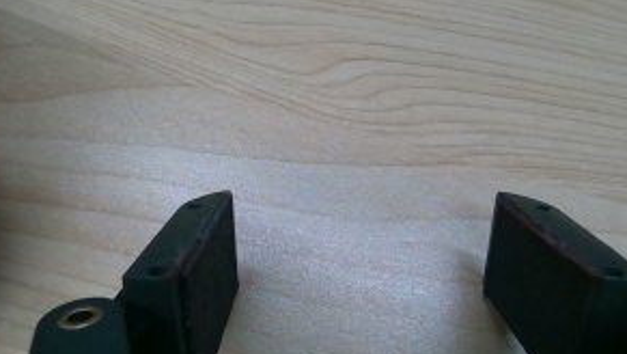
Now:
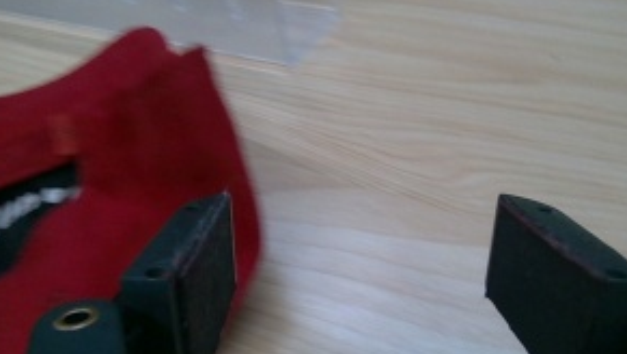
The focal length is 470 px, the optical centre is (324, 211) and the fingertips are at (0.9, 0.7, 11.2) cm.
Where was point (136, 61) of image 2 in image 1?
out of view
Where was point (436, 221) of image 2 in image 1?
[294, 132]
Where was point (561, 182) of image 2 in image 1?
[461, 73]
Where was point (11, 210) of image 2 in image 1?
out of view
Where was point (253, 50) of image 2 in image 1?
out of view
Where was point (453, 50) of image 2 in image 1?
out of view
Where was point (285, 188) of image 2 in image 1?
[76, 91]
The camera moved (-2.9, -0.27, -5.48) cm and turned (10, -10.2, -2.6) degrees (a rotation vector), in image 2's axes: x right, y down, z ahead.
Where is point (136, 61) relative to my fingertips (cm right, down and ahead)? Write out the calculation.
In image 1: out of view, so can't triangulate
Depth by eye ≈ 25.3 cm
Right of the camera = (x - centre x) · depth / focal length = (136 - 324) · 25.3 / 470 = -10.1 cm
Down from the camera = (y - centre y) · depth / focal length = (61 - 211) · 25.3 / 470 = -8.1 cm
From the fingertips = (right, down, depth) - fingertips = (-10.1, -8.1, 25.3) - (0.9, 0.7, 11.2) = (-11.0, -8.8, 14.1) cm
If I closed now, would that point be between the fingertips? no
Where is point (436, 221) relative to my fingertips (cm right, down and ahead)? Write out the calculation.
In image 1: (294, 132)
Lens distortion: small
With the camera's turn undone = (294, 132) rotated by (-10, 10.2, 2.6) degrees = (380, 215)
Shift in x = 380 - 436 = -56 px
Pixels from centre = 380 - 324 = 56 px
Depth = (focal length · move right - pixels from centre · move ahead) / shift = (470 · (-2.9) - 56 · (-5.48)) / (-56) = (-1363 - (-306.88)) / (-56) = -1056.12 / (-56) = 18.9 cm
Right of the camera = (x - centre x) · depth / focal length = (436 - 324) · 18.9 / 470 = 4.5 cm
Down from the camera = (y - centre y) · depth / focal length = (221 - 211) · 18.9 / 470 = 0.4 cm
From the fingertips = (right, down, depth) - fingertips = (4.5, 0.4, 18.9) - (0.9, 0.7, 11.2) = (3.6, -0.3, 7.7) cm
If I closed now, would that point be between the fingertips? no
